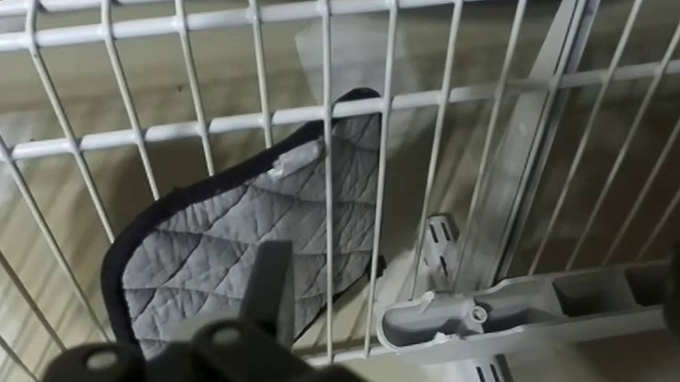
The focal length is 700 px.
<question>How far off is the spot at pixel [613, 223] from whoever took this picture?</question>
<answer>41.2 centimetres.</answer>
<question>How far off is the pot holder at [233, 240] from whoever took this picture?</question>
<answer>30.7 centimetres.</answer>
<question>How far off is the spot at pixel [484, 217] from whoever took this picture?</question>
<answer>41.7 centimetres.</answer>
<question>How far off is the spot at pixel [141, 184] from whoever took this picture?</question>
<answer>61.7 centimetres.</answer>
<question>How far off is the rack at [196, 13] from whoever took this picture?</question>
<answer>25.4 centimetres.</answer>
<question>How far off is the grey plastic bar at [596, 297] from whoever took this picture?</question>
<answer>43.1 centimetres.</answer>
